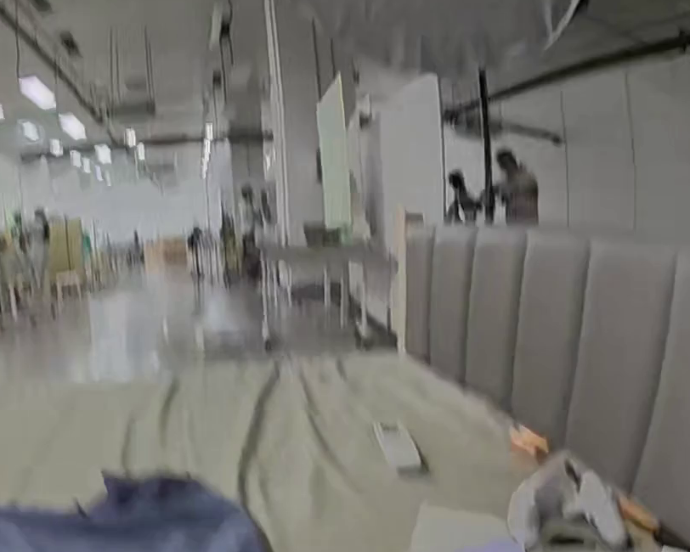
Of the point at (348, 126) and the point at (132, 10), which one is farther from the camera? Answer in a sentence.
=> The point at (132, 10), it's more distant.
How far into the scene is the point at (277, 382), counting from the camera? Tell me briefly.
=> Looks like 41.2in.
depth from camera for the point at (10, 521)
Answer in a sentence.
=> It's roughly 16.4in from the lens.
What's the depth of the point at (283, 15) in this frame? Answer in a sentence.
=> The camera is 242.0in from the point at (283, 15).
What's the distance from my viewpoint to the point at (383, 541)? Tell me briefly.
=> Maybe 19.3in.
